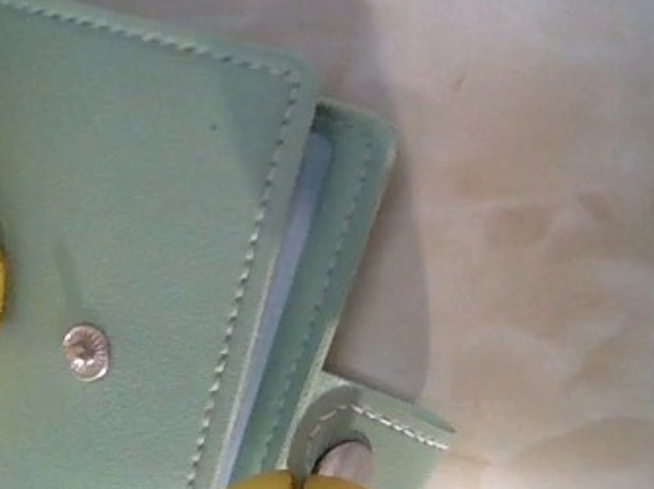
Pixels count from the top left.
Please tell me the depth of the spot at (x=248, y=130) as seen from the camera. Measure in meters. Answer: roughly 0.109 meters
I'm wondering how far the spot at (x=50, y=254) is from the spot at (x=256, y=458). Measure in meters. Answer: roughly 0.045 meters
Estimate depth: the spot at (x=328, y=181). Measure in meters. Answer: roughly 0.111 meters
In this picture, how far from the camera is the spot at (x=42, y=69), in meters? Answer: roughly 0.118 meters
Estimate the distance from the camera to the spot at (x=537, y=122). Measure in meters. Answer: roughly 0.116 meters
What's the camera depth reading for the spot at (x=50, y=254), in meters? Answer: roughly 0.121 meters
